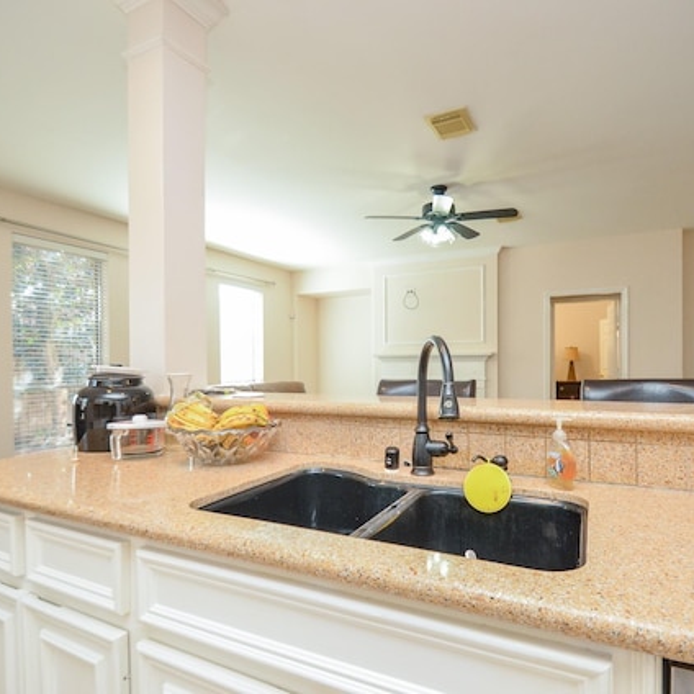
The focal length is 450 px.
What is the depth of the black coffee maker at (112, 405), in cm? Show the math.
Edges: (73, 409), (157, 409)
Physical span ≈ 25.9 cm
Span in pixels = 157 − 73 = 84 px
Distance from the camera = focal length × physical span / span in pixels = 450 × 25.9 / 84 = 138.8 cm
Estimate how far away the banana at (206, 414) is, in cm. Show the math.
Edges: (166, 415), (270, 416)
Physical span ≈ 28.3 cm
Span in pixels = √((270 − 166)² + (416 − 415)²) = 104 px
Distance from the camera = focal length × physical span / span in pixels = 450 × 28.3 / 104 = 122.5 cm
